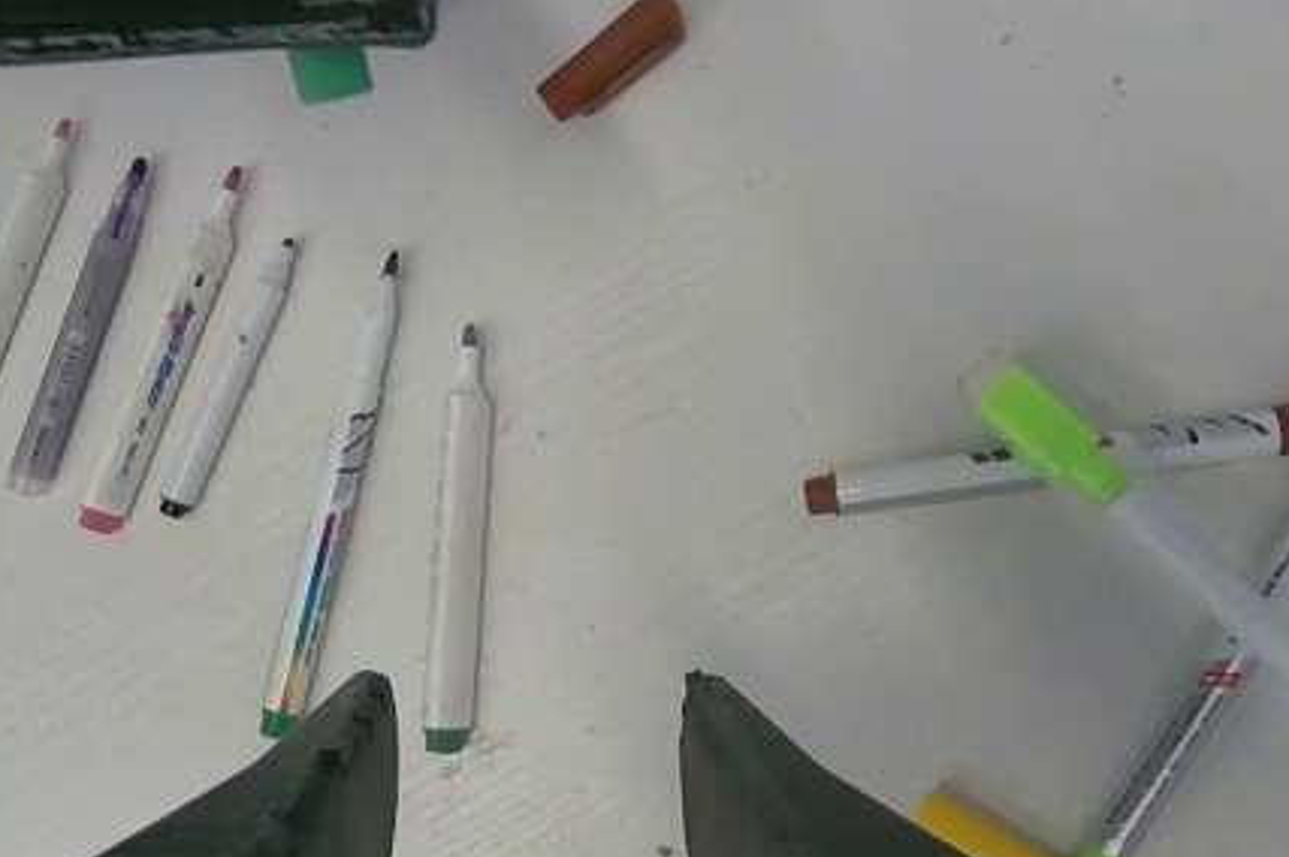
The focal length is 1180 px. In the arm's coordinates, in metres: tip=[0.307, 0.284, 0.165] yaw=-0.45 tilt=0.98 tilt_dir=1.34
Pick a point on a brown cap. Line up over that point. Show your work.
Brown cap: at (650, 31)
Spot straight below the gripper: (730, 671)
Gap right in the picture ~ -0.017 m
Gap up in the picture ~ 0.159 m
Picture right, in the arm's axes = (cos(yaw), sin(yaw)) = (cos(-0.45), sin(-0.45)) = (0.900, -0.435)
Picture up, in the arm's axes = (-sin(yaw), cos(yaw)) = (0.435, 0.900)
Move = gap right * picture right + gap up * picture up = -0.017 * (0.900, -0.435) + 0.159 * (0.435, 0.900) = (0.054, 0.150) m
New position = tip + move = (0.307, 0.284) + (0.054, 0.150) = (0.361, 0.434) m
Distance to move = sqrt(0.054**2 + 0.150**2) = 0.159 m
Lined up already (within 0.02 m)? 0.159 >= 0.02, so no
